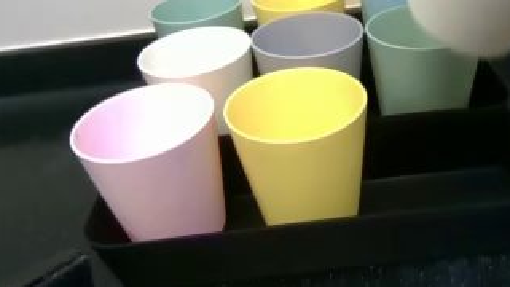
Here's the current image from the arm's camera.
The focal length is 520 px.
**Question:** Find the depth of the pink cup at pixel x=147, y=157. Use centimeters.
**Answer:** I'd estimate 24.5 cm.

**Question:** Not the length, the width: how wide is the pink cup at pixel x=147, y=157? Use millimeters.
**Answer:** 67 mm wide.

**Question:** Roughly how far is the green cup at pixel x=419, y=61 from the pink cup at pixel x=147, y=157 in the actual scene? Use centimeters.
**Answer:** It's about 17.2 cm.

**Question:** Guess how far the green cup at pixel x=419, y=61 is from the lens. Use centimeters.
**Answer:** Roughly 32.0 cm from the viewpoint.

